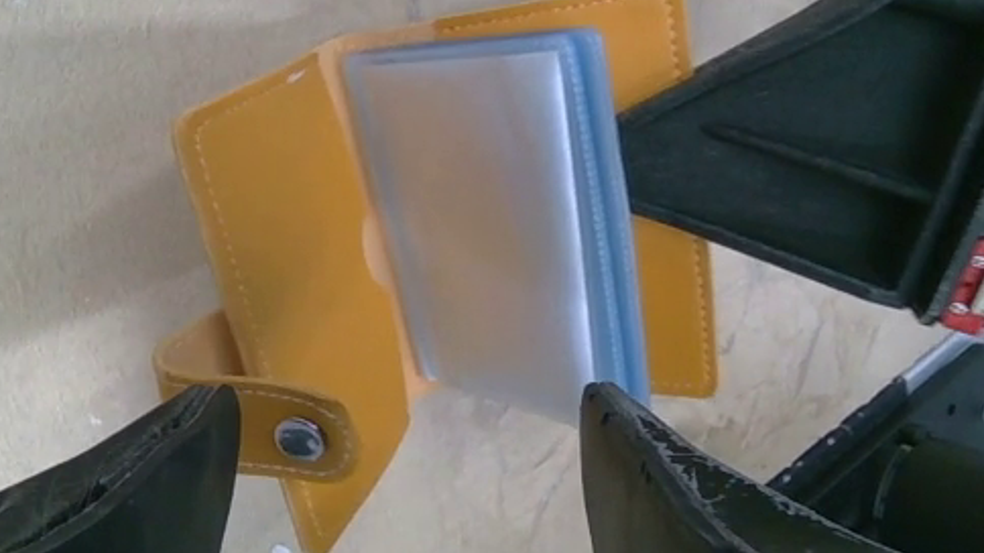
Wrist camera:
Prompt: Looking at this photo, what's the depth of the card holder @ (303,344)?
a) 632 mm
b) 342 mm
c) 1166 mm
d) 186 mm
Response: d

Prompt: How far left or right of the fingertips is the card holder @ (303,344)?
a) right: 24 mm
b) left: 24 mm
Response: b

